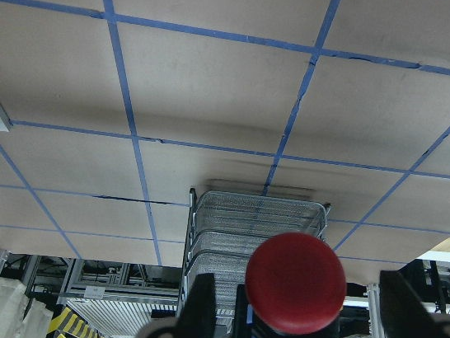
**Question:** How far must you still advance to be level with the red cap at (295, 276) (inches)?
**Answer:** 1.3

